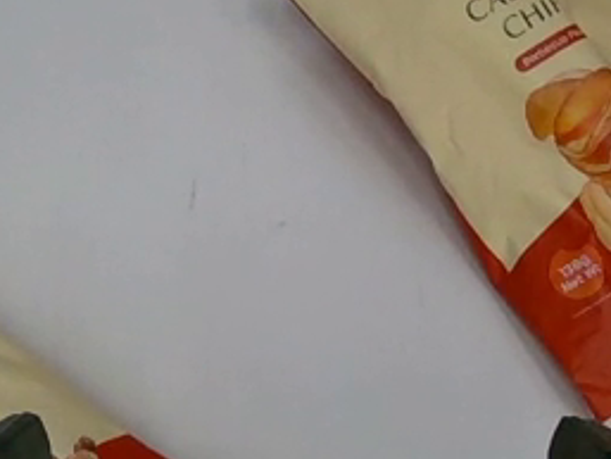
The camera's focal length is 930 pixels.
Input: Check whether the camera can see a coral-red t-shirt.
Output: no
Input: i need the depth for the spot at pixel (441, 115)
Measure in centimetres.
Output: roughly 45.8 centimeters
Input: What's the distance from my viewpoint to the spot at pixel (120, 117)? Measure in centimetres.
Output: roughly 48.6 centimeters
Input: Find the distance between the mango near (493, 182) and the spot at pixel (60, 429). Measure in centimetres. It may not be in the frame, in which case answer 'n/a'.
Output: n/a
